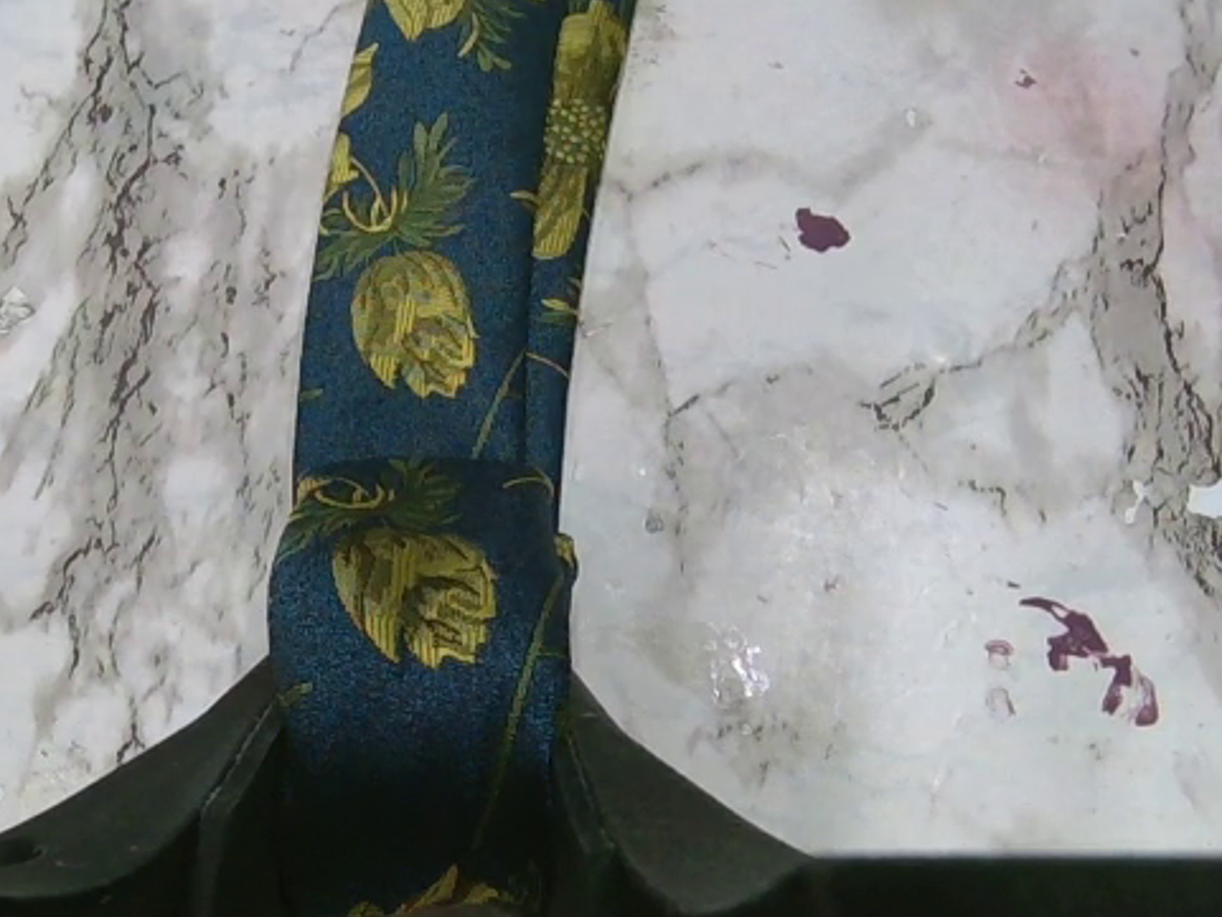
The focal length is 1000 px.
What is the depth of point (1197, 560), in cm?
15.7
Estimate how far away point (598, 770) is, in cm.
9.5
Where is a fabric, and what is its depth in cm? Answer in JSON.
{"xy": [425, 565], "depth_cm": 11.6}
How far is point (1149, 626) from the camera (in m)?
0.154
